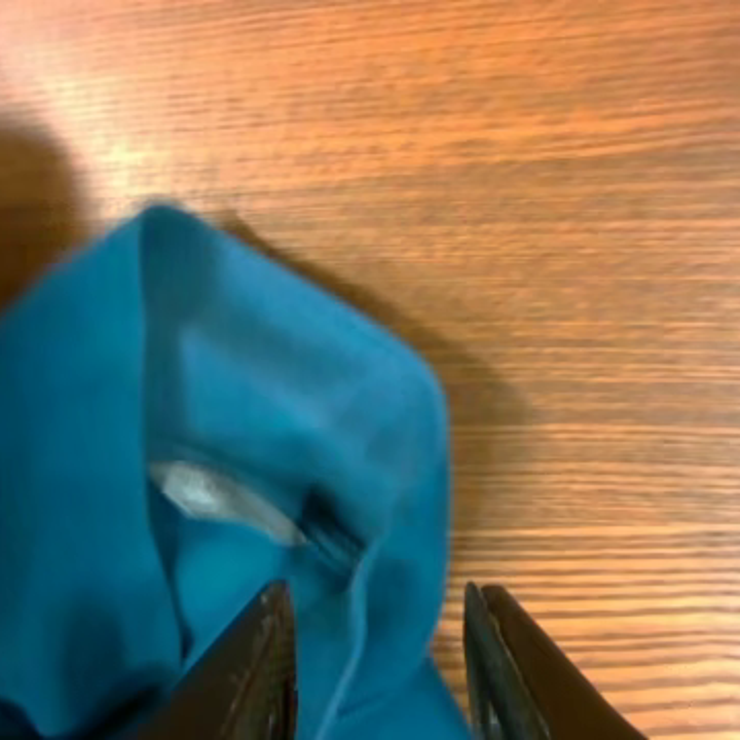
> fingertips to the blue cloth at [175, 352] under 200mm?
yes
